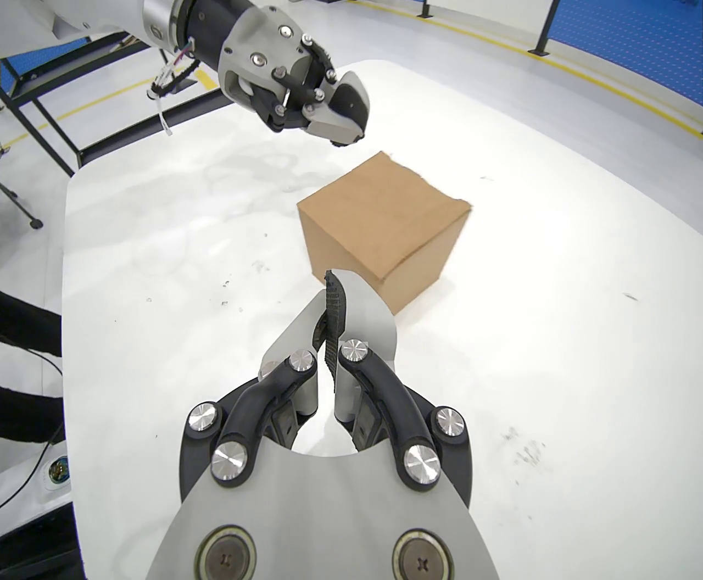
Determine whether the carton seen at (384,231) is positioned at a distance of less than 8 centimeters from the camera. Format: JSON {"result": false}
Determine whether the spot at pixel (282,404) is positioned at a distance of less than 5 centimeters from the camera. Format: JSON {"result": false}
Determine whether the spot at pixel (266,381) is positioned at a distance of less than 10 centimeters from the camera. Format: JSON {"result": true}
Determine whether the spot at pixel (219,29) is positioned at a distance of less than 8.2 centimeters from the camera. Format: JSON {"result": false}
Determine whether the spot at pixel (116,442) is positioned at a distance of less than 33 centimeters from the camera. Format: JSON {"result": true}
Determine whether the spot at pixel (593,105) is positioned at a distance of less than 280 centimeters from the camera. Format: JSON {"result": true}
